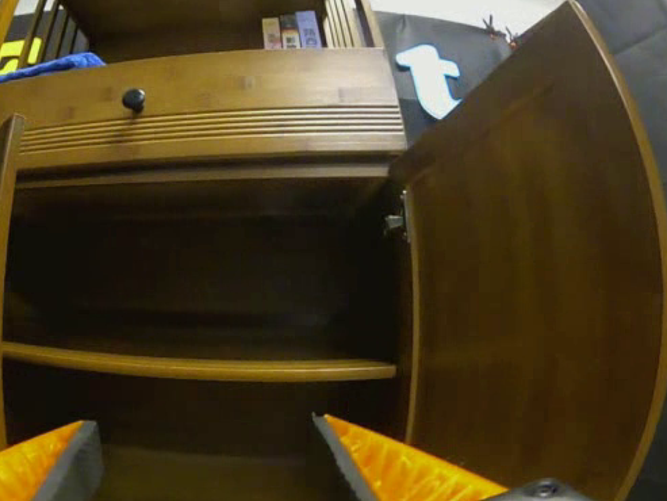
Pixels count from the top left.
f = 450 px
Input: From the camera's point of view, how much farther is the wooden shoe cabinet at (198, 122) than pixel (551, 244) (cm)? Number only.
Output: 12.2
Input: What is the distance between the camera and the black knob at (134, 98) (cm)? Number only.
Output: 25.4
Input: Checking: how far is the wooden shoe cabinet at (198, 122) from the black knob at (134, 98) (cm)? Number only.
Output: 4.9
